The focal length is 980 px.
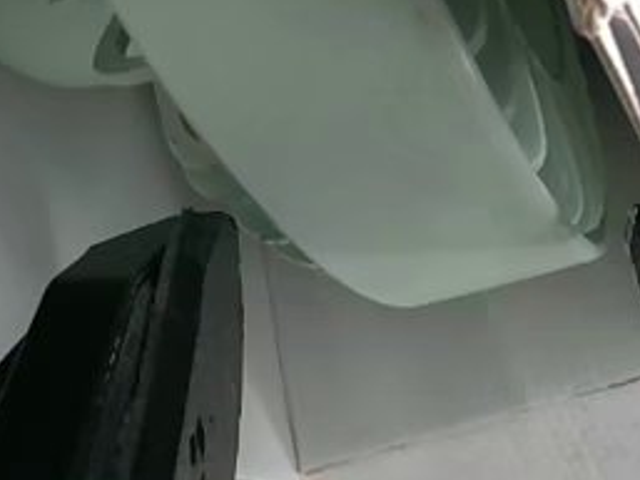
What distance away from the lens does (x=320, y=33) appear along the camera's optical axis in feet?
0.245

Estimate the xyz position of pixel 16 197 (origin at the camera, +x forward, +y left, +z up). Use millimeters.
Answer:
(118, 36, 5)

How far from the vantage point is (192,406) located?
71mm

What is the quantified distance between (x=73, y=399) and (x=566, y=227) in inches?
1.95

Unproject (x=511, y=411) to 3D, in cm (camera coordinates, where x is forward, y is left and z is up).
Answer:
(15.6, -3.0, -2.7)

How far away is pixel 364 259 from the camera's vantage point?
0.100 meters

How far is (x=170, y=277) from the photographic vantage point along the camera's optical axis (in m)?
0.078

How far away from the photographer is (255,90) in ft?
0.263

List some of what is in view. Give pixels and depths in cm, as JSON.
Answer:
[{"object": "fan", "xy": [322, 38], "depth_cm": 7.5}]

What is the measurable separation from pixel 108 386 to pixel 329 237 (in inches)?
1.38

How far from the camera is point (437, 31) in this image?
73mm

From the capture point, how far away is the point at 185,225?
86 millimetres

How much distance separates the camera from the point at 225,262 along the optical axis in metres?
0.088
